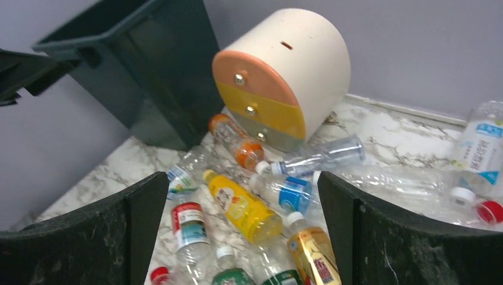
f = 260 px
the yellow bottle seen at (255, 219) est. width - 6 cm
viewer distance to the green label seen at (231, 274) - 39 cm
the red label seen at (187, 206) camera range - 50 cm
